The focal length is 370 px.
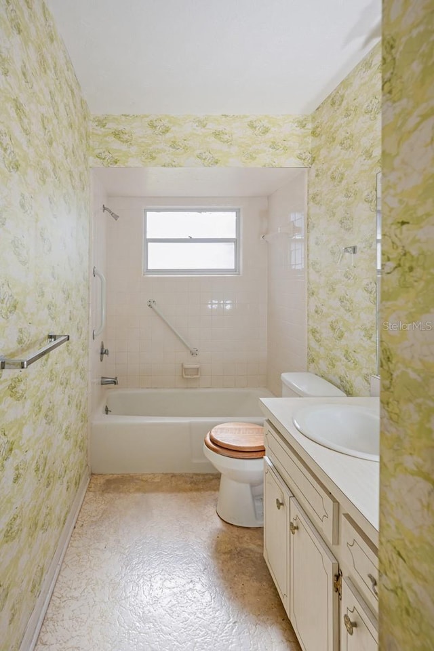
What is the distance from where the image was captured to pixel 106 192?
126 inches

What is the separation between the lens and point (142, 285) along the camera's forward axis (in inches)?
134

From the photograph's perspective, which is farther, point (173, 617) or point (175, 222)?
point (175, 222)

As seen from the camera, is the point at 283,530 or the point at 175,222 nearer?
the point at 283,530

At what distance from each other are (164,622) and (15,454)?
90 centimetres

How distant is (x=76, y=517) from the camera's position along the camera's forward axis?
209 cm

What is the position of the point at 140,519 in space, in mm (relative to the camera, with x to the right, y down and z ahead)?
(-433, 1092, 2094)

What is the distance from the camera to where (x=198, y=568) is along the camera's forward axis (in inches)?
68.1

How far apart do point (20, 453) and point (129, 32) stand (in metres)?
1.86

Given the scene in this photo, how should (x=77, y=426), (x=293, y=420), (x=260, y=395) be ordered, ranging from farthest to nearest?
(x=260, y=395) → (x=77, y=426) → (x=293, y=420)

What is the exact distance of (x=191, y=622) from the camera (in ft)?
4.75

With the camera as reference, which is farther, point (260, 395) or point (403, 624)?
point (260, 395)

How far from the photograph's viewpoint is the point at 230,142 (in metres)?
2.56

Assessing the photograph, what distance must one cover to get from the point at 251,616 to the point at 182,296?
2.47m

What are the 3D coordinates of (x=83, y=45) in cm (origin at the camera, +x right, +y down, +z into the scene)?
(-66, -137, 182)

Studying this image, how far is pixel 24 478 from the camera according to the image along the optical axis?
1.26m

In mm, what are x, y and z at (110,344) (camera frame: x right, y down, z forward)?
(-975, 176, 3400)

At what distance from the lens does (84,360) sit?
243 centimetres

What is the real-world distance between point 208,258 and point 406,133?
311cm

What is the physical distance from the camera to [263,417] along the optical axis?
112 inches

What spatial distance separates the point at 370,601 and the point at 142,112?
2.77 metres

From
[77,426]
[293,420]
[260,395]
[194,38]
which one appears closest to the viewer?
[293,420]

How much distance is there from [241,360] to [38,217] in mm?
2406
